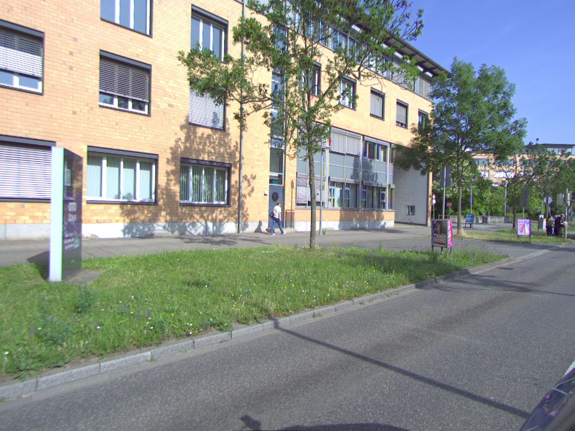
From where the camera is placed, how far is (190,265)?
27.2ft

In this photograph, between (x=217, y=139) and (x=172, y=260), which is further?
(x=217, y=139)

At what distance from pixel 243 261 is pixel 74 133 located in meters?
8.42

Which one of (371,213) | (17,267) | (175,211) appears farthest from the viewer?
(371,213)

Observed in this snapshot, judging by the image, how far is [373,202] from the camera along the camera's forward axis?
87.5ft

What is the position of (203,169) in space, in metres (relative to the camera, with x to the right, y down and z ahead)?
(-3.96, -2.10, 16.71)

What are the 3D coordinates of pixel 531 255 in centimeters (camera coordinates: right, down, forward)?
(951, 149, 1426)

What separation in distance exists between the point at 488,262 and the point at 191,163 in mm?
12288

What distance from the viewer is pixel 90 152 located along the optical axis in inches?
522

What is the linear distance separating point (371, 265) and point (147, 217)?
986 centimetres

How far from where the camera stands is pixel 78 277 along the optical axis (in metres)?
6.83

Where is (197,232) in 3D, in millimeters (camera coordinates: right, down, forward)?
(-4134, 752, 16185)

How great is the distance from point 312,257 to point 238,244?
12.0ft

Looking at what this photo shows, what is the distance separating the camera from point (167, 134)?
15029 millimetres

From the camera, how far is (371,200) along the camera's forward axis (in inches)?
1063

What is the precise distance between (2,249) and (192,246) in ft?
17.0

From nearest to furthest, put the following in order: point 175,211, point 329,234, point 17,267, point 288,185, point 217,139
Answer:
point 17,267 < point 175,211 < point 217,139 < point 329,234 < point 288,185

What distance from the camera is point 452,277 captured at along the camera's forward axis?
8.88 meters

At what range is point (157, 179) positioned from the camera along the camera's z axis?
48.7 ft

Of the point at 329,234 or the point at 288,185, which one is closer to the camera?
the point at 329,234

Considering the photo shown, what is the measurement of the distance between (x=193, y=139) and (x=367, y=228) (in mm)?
13416

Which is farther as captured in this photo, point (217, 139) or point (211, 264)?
point (217, 139)

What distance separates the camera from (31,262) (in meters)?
7.66
